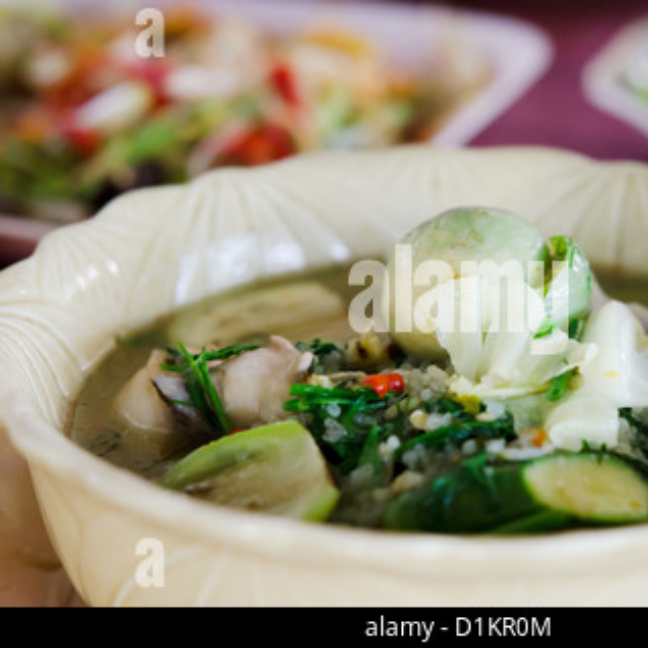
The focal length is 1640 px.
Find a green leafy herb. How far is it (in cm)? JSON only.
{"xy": [204, 382], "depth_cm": 37.5}
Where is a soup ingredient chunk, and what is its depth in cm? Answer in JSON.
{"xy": [259, 473], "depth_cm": 33.9}
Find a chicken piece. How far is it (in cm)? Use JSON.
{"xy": [155, 412], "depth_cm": 38.0}
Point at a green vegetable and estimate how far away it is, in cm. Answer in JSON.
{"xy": [528, 496], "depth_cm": 32.1}
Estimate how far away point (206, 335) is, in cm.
43.2
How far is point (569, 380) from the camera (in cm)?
36.1
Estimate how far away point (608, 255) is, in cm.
46.5
